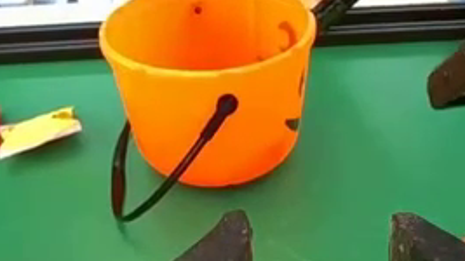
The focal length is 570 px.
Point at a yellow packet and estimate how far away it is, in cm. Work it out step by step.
Position in the image: (49, 127)
Opposite edges: (0, 143), (76, 117)
Size in pixels = √((76 − 0)² + (143 − 117)²) = 80 px
Physical size ≈ 7.5 cm
Depth = focal length × physical size ÷ size in pixels = 570 × 7.5 ÷ 80 = 53.4 cm
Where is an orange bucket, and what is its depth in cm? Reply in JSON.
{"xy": [204, 42], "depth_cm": 56.1}
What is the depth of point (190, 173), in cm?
48.0
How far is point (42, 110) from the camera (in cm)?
61.5
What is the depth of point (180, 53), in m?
0.556
